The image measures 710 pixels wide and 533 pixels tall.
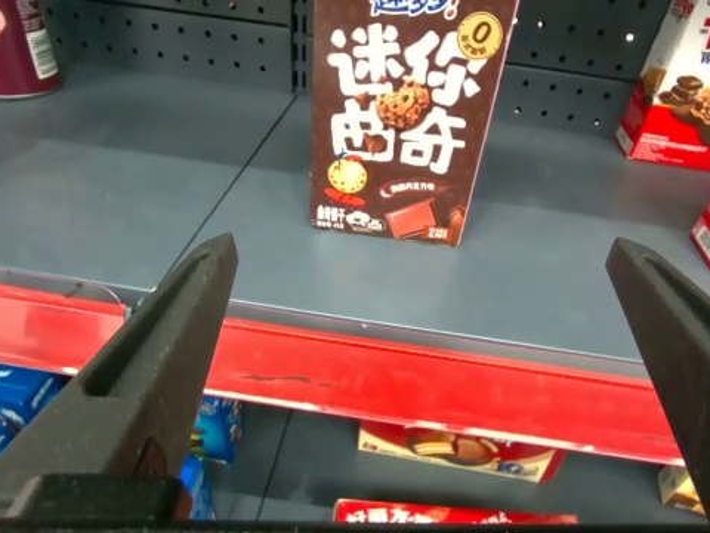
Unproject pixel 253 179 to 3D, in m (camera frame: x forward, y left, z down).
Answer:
(0.334, 0.068, -0.058)

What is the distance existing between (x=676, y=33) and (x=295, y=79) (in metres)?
0.335

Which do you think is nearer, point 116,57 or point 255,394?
point 255,394

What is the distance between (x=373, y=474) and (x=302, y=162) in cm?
42.5

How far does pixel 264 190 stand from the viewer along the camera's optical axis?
32.4 cm

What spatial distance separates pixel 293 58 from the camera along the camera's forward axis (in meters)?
0.480

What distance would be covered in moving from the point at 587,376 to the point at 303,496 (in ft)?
1.526

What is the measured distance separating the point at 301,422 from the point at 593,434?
487mm

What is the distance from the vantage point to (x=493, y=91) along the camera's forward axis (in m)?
0.230

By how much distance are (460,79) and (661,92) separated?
247mm

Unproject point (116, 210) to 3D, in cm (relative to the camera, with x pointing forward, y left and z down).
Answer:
(29.6, 14.0, -3.3)

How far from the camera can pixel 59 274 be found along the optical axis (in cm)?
25.0

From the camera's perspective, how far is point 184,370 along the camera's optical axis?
0.302 ft

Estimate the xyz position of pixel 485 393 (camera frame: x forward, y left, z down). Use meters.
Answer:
(0.230, -0.063, 0.061)

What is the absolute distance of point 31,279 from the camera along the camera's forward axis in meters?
0.249

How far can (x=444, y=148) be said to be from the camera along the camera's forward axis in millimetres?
252

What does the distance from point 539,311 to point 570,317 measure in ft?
0.053

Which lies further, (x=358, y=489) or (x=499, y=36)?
(x=358, y=489)

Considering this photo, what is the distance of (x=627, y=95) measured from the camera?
43.7cm

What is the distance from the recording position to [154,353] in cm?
8.5

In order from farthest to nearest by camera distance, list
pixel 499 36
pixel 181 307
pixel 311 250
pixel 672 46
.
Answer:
pixel 672 46, pixel 311 250, pixel 499 36, pixel 181 307

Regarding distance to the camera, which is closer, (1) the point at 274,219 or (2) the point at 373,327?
(2) the point at 373,327

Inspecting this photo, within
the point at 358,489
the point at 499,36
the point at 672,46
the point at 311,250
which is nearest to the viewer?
the point at 499,36
